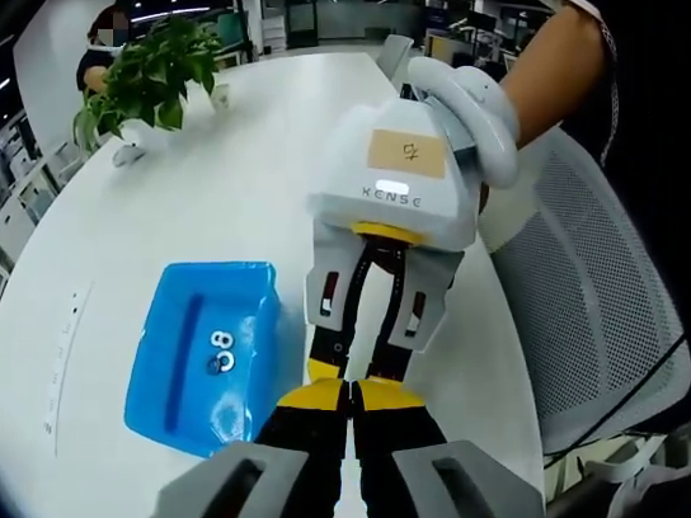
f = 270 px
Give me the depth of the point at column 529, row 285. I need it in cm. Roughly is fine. 29
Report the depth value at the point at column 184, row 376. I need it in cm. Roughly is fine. 21
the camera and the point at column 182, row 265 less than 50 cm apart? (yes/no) Yes.
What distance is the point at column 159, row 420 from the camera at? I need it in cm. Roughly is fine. 16
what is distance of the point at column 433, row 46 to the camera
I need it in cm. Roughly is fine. 351
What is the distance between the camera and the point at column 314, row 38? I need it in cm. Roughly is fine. 457
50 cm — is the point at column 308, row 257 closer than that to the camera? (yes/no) Yes.
